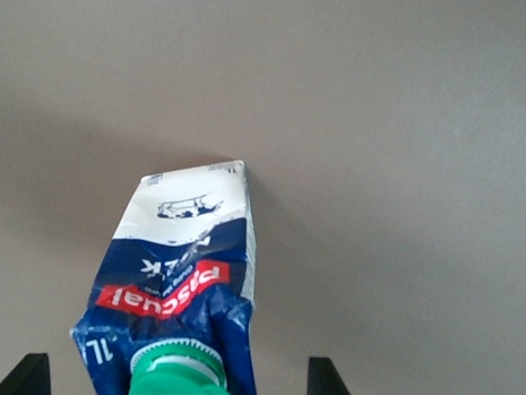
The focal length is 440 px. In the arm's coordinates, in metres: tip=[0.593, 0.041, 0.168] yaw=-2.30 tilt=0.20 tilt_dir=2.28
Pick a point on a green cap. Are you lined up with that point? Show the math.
Green cap: pixel (181, 393)
Going straight down, the gripper lands at: (183, 367)
Error right in the picture: about 0.003 m
Error up in the picture: about 0.015 m (as if seen from straight overhead; perspective puts the point's pixel below the landing spot)
Picture right, in the arm's axes = (cos(yaw), sin(yaw)) = (cos(-2.30), sin(-2.30)) = (-0.666, -0.746)
Picture up, in the arm's axes = (-sin(yaw), cos(yaw)) = (0.746, -0.666)
Move = error right * picture right + error up * picture up = 0.003 * (-0.666, -0.746) + 0.015 * (0.746, -0.666) = (0.009, -0.012) m
Target = tip + move = (0.593, 0.041) + (0.009, -0.012) = (0.602, 0.029) m
Distance to move = sqrt(0.009^2 + (-0.012)^2) = 0.015 m
Lined up (within 0.02 m)? 0.015 < 0.02, so yes
